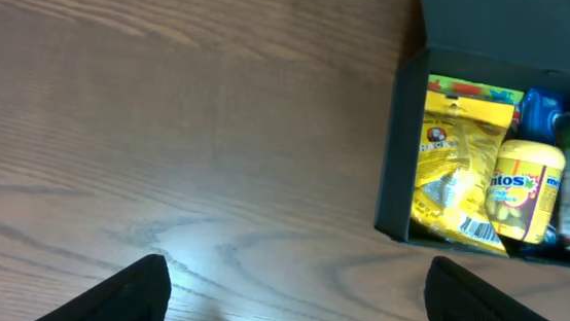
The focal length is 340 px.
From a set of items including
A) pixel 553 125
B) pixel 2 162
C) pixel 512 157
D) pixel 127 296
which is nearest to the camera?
pixel 127 296

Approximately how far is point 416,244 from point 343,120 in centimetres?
15.3

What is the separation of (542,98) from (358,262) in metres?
0.27

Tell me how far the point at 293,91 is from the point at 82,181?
249 mm

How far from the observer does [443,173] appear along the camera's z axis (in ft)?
1.00

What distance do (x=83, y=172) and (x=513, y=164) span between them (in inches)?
17.23

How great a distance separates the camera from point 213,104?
37.0 centimetres

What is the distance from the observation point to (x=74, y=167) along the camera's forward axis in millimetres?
365

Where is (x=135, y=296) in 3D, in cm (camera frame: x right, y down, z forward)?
(-3.5, 3.2, 7.9)

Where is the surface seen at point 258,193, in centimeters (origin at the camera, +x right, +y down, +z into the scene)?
(-2.8, 3.6, 36.8)

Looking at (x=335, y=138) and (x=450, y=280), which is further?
(x=335, y=138)

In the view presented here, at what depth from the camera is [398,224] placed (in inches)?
12.00

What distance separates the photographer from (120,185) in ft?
1.20

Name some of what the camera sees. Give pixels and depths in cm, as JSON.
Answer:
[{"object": "blue packet", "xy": [539, 109], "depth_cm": 34.3}]

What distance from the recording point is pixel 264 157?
0.37 m

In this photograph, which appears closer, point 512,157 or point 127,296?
point 127,296

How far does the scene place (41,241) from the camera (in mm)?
361

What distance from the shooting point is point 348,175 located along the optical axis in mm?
371
